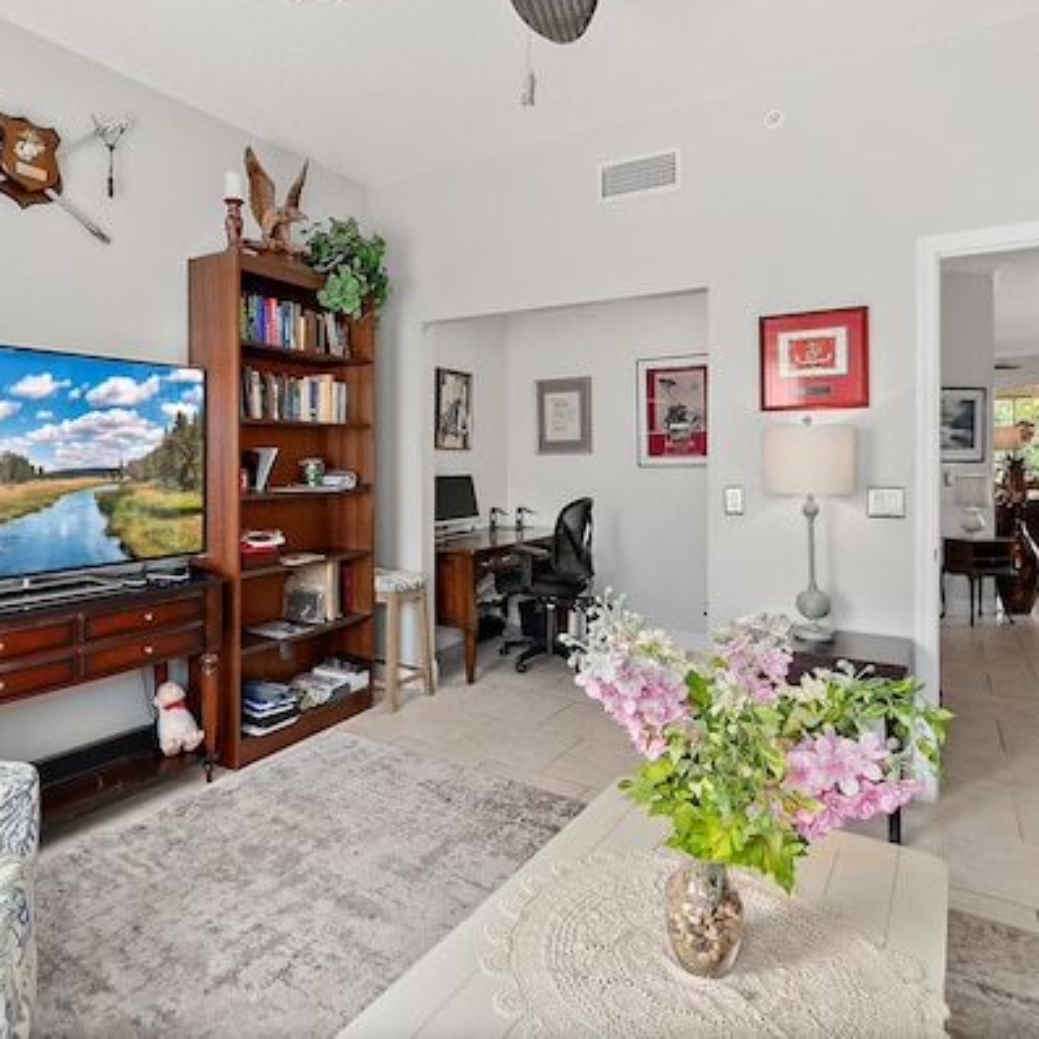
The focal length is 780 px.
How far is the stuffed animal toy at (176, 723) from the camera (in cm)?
302.9
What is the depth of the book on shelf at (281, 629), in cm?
360.9
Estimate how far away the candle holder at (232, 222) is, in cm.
332.2
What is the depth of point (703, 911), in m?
1.215
